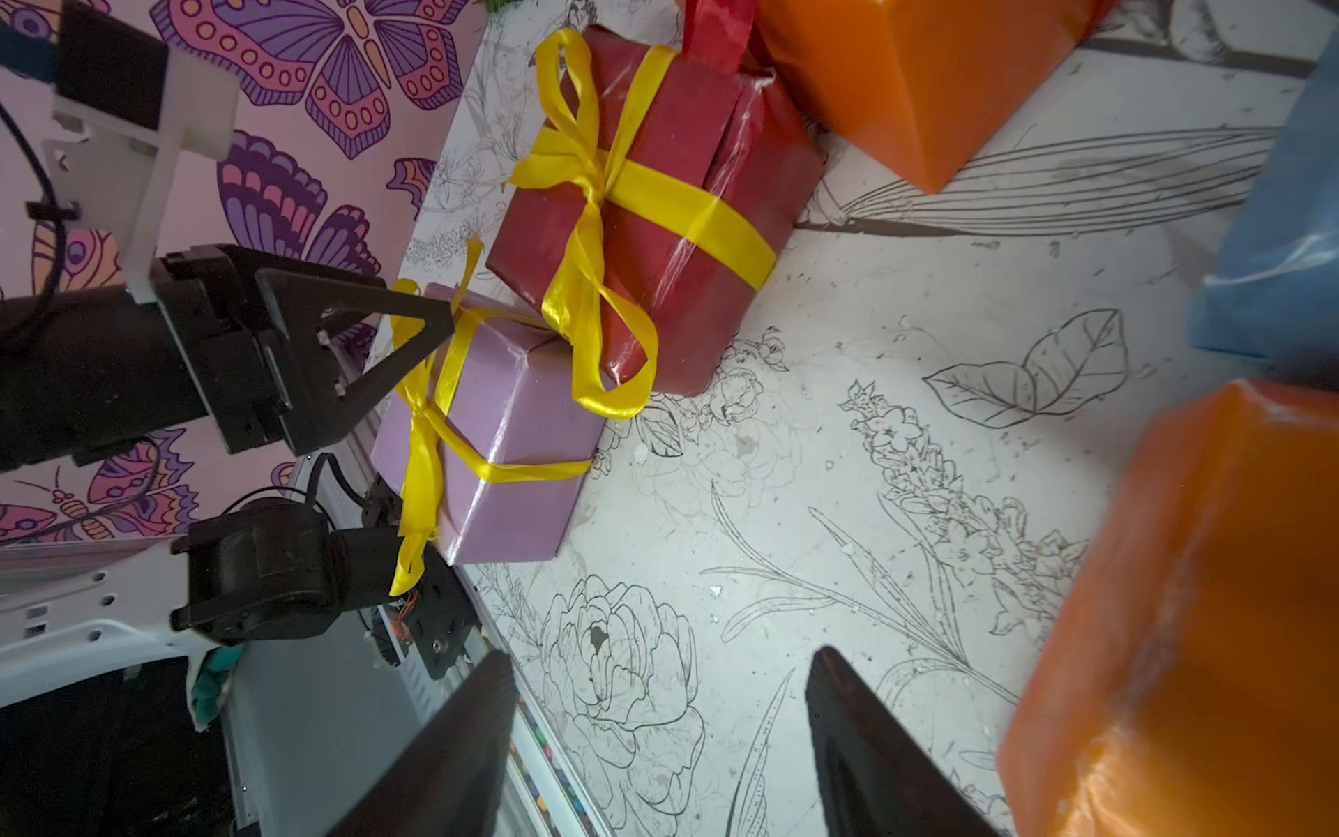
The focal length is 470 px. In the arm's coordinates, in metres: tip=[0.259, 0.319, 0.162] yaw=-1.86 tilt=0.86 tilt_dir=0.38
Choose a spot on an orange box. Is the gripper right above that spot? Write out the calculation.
Orange box: pixel (1174, 734)
Spot straight below the gripper: (854, 579)
Gap right in the image ≈ 0.084 m
Gap up in the image ≈ -0.014 m
Image right, in the arm's axes = (cos(yaw), sin(yaw)) = (cos(-1.86), sin(-1.86)) = (-0.285, -0.958)
Image up, in the arm's axes = (-sin(yaw), cos(yaw)) = (0.958, -0.285)
Move = gap right × image right + gap up × image up = 0.084 × (-0.285, -0.958) + (-0.014) × (0.958, -0.285) = (-0.037, -0.076) m
Target = tip + move = (0.259, 0.319) + (-0.037, -0.076) = (0.222, 0.243) m
Distance to move = √((-0.037)² + (-0.076)²) = 0.085 m
Lined up (within 0.02 m)? 0.085 ≥ 0.02, so no
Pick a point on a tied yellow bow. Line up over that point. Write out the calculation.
Tied yellow bow: pixel (429, 428)
Spot straight below the gripper: (854, 579)
Gap right in the image ≈ -0.226 m
Gap up in the image ≈ 0.073 m
Image right, in the arm's axes = (cos(yaw), sin(yaw)) = (cos(-1.86), sin(-1.86)) = (-0.285, -0.958)
Image up, in the arm's axes = (-sin(yaw), cos(yaw)) = (0.958, -0.285)
Move = gap right × image right + gap up × image up = -0.226 × (-0.285, -0.958) + 0.073 × (0.958, -0.285) = (0.134, 0.196) m
Target = tip + move = (0.259, 0.319) + (0.134, 0.196) = (0.393, 0.515) m
Distance to move = √(0.134² + 0.196²) = 0.237 m
Lined up to begin with (within 0.02 m)? 0.237 ≥ 0.02, so no
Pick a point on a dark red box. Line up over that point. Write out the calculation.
Dark red box: pixel (722, 134)
Spot straight below the gripper: (854, 579)
Gap right in the image ≈ -0.022 m
Gap up in the image ≈ 0.173 m
Image right, in the arm's axes = (cos(yaw), sin(yaw)) = (cos(-1.86), sin(-1.86)) = (-0.285, -0.958)
Image up, in the arm's axes = (-sin(yaw), cos(yaw)) = (0.958, -0.285)
Move = gap right × image right + gap up × image up = -0.022 × (-0.285, -0.958) + 0.173 × (0.958, -0.285) = (0.172, -0.028) m
Target = tip + move = (0.259, 0.319) + (0.172, -0.028) = (0.431, 0.291) m
Distance to move = √(0.172² + (-0.028)²) = 0.174 m
Lined up to begin with (within 0.02 m)? 0.174 ≥ 0.02, so no
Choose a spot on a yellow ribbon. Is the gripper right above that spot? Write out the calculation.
Yellow ribbon: pixel (569, 158)
Spot straight below the gripper: (854, 579)
Gap right in the image ≈ -0.104 m
Gap up in the image ≈ 0.193 m
Image right, in the arm's axes = (cos(yaw), sin(yaw)) = (cos(-1.86), sin(-1.86)) = (-0.285, -0.958)
Image up, in the arm's axes = (-sin(yaw), cos(yaw)) = (0.958, -0.285)
Move = gap right × image right + gap up × image up = -0.104 × (-0.285, -0.958) + 0.193 × (0.958, -0.285) = (0.215, 0.045) m
Target = tip + move = (0.259, 0.319) + (0.215, 0.045) = (0.474, 0.364) m
Distance to move = √(0.215² + 0.045²) = 0.220 m
Lined up (within 0.02 m)? 0.220 ≥ 0.02, so no
